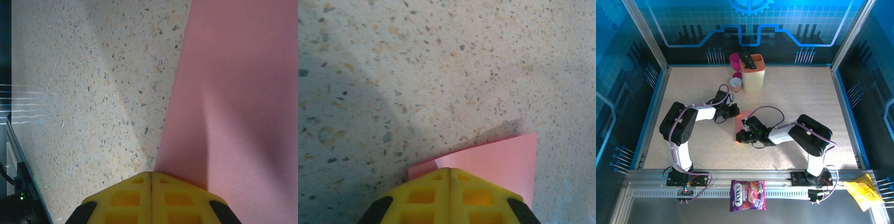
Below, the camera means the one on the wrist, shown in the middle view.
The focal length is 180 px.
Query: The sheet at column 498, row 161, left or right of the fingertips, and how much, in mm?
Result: 32 mm right
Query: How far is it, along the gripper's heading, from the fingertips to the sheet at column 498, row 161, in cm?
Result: around 2.5 cm
